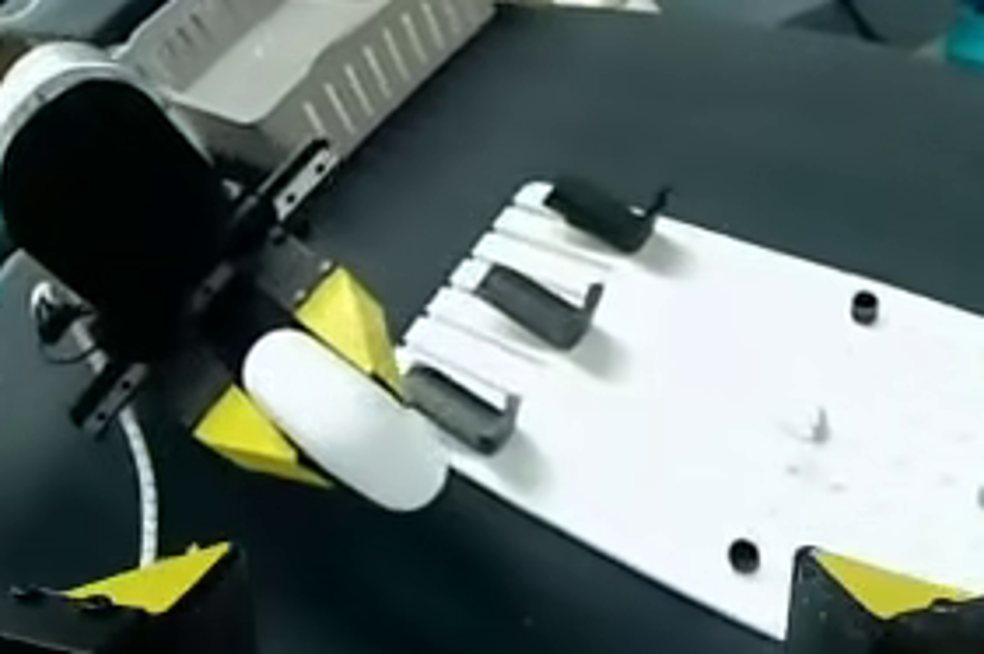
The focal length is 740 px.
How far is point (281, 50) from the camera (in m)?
0.667
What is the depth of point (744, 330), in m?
0.314
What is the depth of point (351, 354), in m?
0.188
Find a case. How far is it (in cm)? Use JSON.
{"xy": [351, 424], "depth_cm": 16.1}
